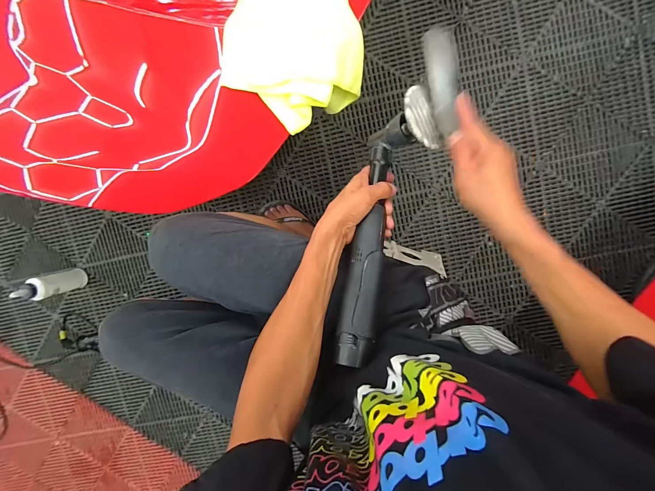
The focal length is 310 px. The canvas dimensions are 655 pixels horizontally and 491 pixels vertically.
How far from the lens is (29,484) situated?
3.752 ft

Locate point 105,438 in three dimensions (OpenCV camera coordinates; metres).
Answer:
(-0.785, 0.682, 1.092)

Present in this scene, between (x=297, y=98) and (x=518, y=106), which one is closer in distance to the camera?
(x=297, y=98)

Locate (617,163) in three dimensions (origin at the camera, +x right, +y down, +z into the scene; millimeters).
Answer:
(772, -218, 822)

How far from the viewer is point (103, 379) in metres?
1.071

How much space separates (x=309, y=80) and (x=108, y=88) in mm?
1602

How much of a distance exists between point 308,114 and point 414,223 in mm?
479

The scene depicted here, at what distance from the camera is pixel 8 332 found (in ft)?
3.408

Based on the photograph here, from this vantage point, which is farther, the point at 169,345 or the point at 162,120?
the point at 162,120

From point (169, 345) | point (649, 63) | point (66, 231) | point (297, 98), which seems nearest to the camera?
point (169, 345)

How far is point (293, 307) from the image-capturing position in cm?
38.4

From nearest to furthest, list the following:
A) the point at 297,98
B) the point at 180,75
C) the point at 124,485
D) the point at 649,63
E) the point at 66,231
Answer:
the point at 297,98 → the point at 649,63 → the point at 66,231 → the point at 124,485 → the point at 180,75

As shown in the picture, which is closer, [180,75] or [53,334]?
[53,334]

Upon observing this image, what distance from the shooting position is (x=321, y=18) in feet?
1.623

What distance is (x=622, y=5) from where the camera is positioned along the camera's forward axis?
0.791 meters

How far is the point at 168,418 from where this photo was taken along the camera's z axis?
41.73 inches

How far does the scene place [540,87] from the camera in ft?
2.703

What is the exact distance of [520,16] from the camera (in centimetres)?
80.9

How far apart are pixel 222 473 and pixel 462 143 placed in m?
0.430

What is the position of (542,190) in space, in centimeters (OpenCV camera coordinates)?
(59.1, -15.3, 85.1)

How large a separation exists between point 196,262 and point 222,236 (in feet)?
0.163

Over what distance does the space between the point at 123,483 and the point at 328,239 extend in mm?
1348

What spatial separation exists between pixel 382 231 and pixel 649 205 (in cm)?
89.7
